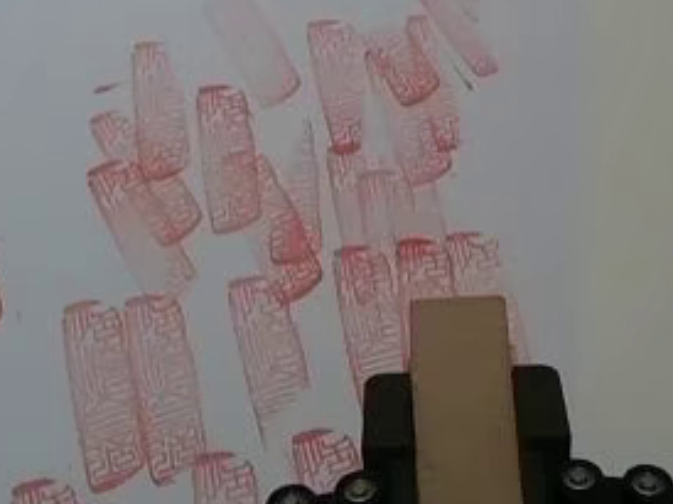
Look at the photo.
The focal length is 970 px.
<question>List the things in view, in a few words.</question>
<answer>White surface, red marks, tan block, black gripper parts</answer>
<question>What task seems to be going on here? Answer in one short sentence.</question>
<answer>Someone or something seems to be stamping a pattern onto a white surface.</answer>
<question>Roughly how far is the spot at pixel (x=630, y=416) from the spot at (x=462, y=431) in the actual scene?</question>
<answer>I'd say 3.8cm.</answer>
<question>Depth of the spot at (x=462, y=431) from the viewer?</question>
<answer>Roughly 16.5cm from the viewpoint.</answer>
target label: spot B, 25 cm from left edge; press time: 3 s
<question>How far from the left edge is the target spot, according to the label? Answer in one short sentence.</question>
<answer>The target spot is 25 cm from the left edge.</answer>
<question>Range to the spot at pixel (x=563, y=84)?</question>
<answer>20.9cm from the camera.</answer>
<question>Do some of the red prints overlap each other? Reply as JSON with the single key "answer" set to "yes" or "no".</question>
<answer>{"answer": "yes"}</answer>
